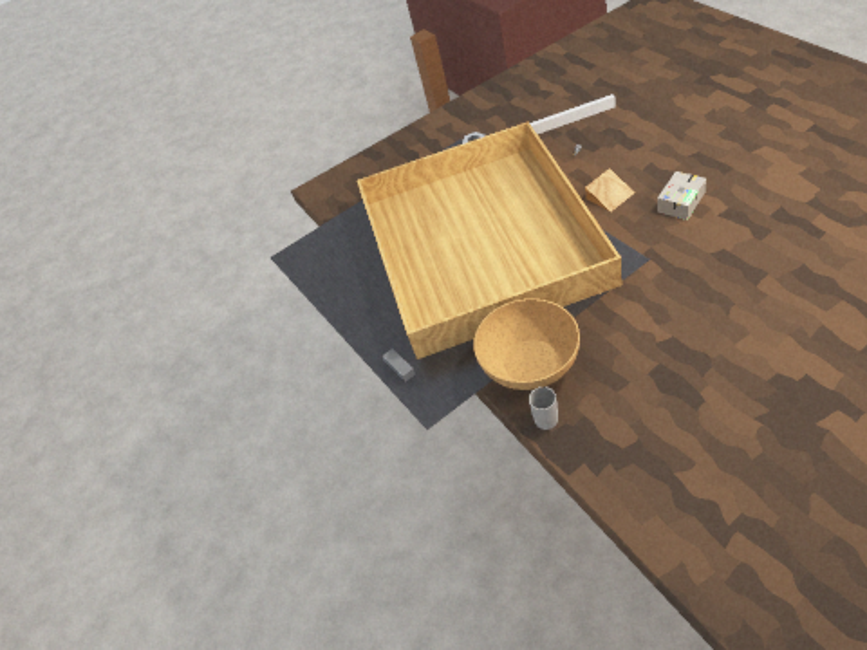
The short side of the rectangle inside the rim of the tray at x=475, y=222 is 11.7 in.
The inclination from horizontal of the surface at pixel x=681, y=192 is 1 deg.
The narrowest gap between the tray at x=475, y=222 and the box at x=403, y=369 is 0.7 in.
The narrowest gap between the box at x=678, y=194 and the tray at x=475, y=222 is 4.4 in.
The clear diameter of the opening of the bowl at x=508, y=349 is 5.1 in.
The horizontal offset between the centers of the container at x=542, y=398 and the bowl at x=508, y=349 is 3.4 in.
